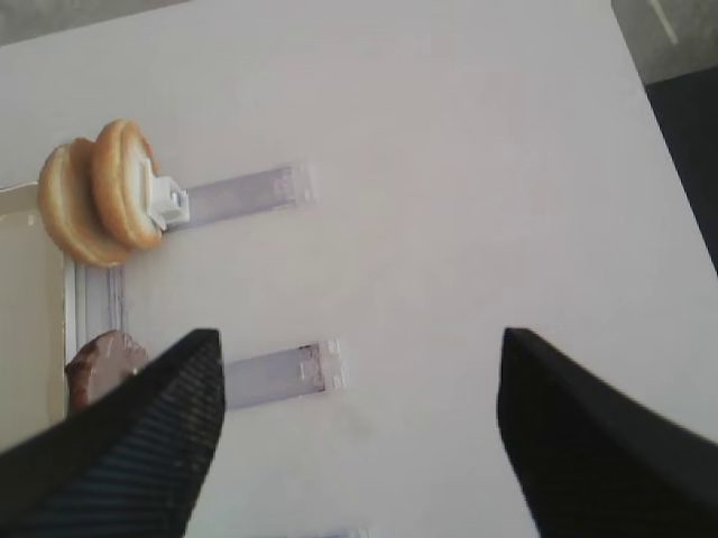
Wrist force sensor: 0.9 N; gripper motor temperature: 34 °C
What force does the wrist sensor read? The wrist force sensor reads 0.9 N.
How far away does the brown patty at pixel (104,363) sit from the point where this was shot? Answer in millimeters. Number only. 345
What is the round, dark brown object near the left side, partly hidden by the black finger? It looks like a burger patty.
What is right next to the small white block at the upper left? A bun half.
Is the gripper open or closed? The gripper is open, with a wide gap between its two fingers.
